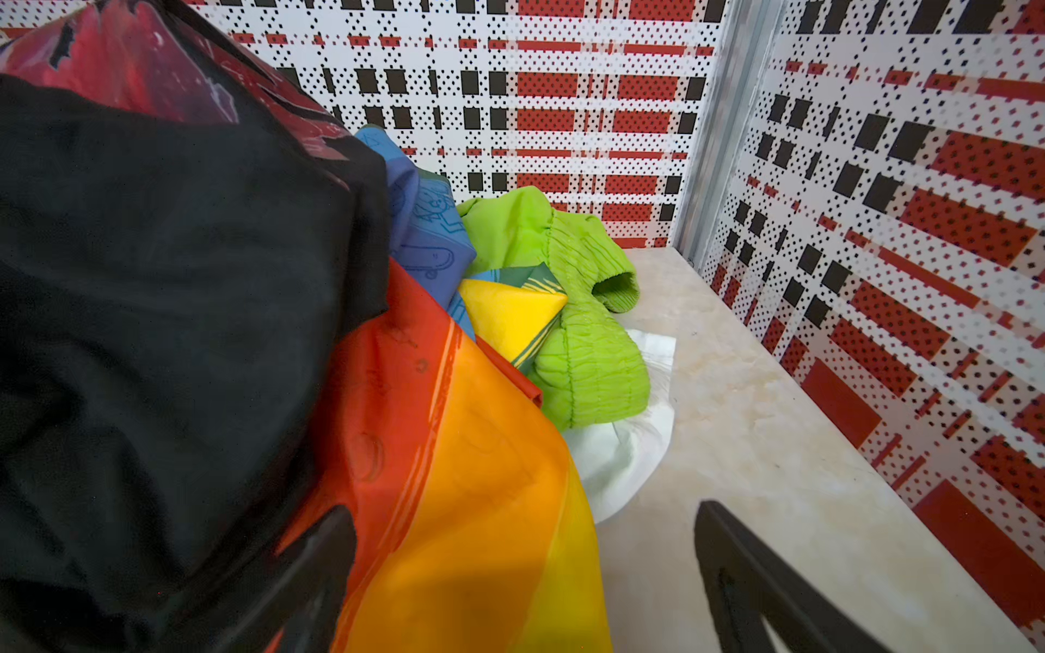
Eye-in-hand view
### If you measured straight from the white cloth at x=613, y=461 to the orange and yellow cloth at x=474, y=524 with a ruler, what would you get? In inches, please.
4.4

